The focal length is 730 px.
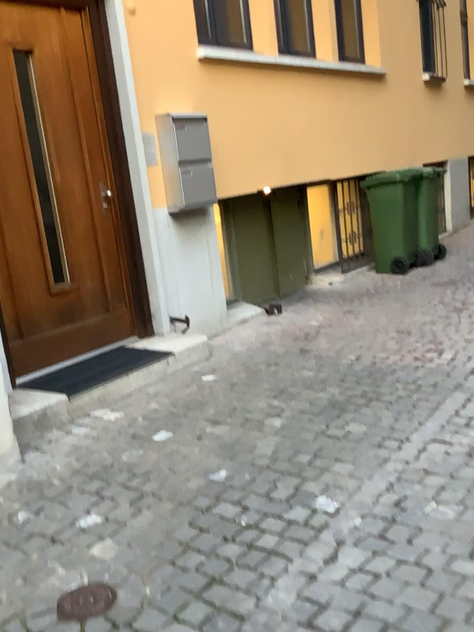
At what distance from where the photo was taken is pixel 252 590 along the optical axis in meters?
2.29

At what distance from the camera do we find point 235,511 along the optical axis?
2802 mm

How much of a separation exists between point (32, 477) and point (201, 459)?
29.4 inches

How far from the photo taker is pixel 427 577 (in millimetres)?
2251

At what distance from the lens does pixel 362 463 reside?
3133mm

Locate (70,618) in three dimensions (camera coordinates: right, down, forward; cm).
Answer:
(-51, 92, 221)

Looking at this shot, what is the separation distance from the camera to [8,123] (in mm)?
4240

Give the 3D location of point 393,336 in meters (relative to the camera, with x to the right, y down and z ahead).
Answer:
(1.07, 0.14, 4.96)

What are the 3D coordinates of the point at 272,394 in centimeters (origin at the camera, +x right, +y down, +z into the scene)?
(20, 44, 403)

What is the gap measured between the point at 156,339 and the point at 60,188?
1176 millimetres

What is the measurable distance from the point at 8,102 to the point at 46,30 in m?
0.57

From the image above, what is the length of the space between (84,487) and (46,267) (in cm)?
183

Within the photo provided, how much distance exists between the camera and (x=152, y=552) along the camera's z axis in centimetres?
255

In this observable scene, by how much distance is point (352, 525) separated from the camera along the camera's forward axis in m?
2.62

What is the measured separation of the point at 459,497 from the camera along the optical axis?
2729mm

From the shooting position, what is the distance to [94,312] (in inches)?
190

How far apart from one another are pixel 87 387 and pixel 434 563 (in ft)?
8.00
